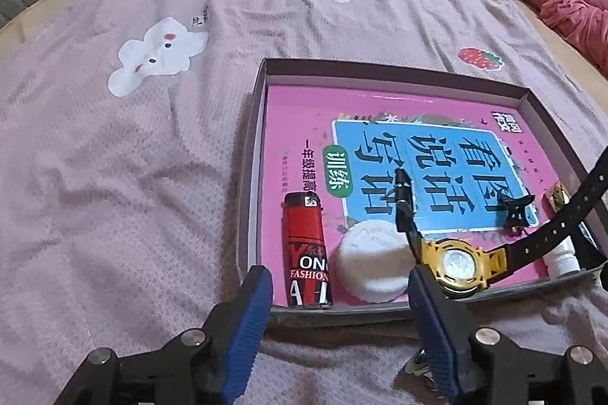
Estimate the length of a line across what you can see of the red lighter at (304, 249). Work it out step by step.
Physical size ≈ 2.5 cm
Edge pixels: (283, 252), (325, 248)
Apparent size = √((325 − 283)² + (252 − 248)²) = 42 px
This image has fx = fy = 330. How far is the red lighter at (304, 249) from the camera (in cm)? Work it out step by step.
Depth = focal length × physical size ÷ apparent size = 330 × 2.5 ÷ 42 = 19.6 cm
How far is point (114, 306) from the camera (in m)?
0.155
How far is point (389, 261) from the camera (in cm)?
18.7
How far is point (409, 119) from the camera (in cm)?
29.8
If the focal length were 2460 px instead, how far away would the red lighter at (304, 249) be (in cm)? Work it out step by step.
Depth = focal length × physical size ÷ apparent size = 2460 × 2.5 ÷ 42 = 146.4 cm
